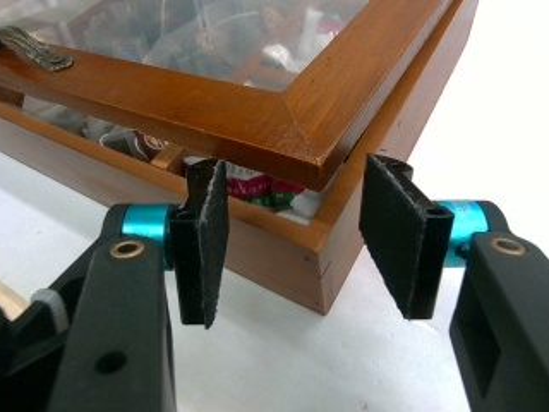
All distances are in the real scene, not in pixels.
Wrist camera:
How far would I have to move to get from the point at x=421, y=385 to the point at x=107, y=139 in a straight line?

roughly 15.0 cm

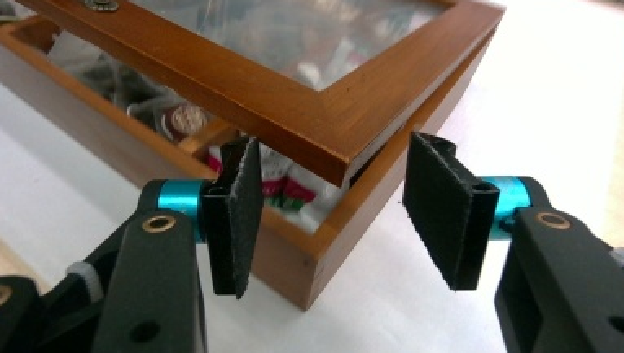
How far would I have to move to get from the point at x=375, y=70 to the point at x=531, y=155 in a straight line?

roughly 14.3 cm

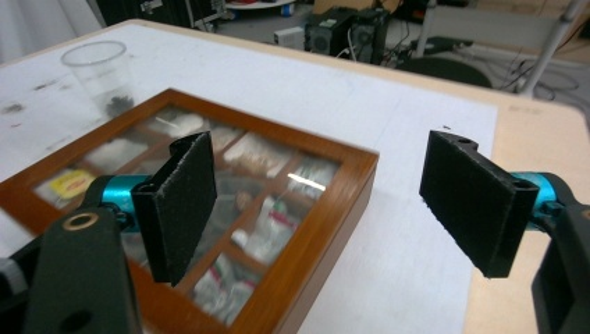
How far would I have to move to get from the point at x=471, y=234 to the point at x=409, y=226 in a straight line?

roughly 20.4 cm

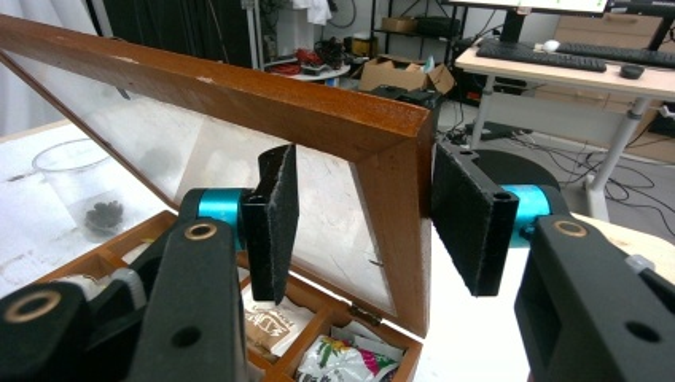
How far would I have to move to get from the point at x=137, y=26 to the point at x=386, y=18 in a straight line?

roughly 195.2 cm

